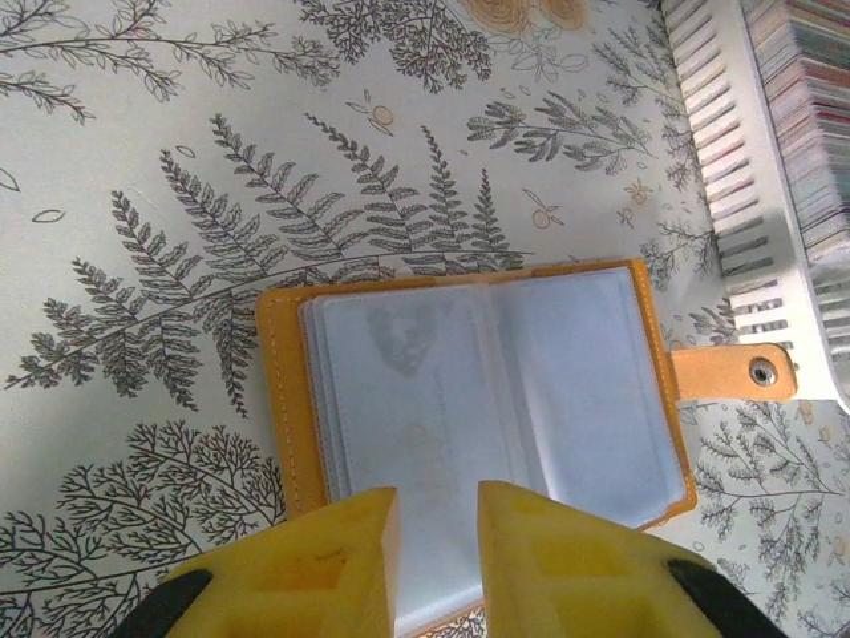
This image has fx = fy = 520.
the card holder at [429, 388] separation from fingertips (centimetres):
6.4
